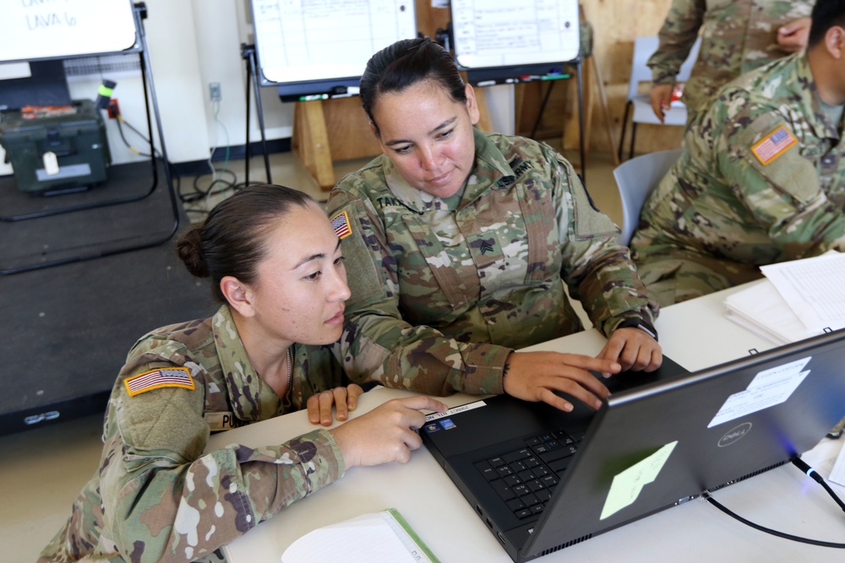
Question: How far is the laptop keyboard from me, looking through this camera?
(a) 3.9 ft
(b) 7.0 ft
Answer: a

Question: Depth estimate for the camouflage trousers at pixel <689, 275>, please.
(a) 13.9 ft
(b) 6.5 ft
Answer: b

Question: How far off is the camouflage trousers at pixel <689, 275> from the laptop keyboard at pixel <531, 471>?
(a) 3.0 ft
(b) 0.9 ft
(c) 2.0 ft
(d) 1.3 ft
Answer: a

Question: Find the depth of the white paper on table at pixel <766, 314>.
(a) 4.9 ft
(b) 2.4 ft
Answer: a

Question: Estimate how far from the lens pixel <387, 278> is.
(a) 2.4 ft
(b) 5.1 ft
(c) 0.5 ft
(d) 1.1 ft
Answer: b

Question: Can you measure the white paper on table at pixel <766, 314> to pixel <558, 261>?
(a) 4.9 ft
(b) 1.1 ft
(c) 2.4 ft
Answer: b

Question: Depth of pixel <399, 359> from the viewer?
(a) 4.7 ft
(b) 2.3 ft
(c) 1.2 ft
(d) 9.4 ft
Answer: a

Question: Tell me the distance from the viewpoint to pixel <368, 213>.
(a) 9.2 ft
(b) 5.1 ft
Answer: b

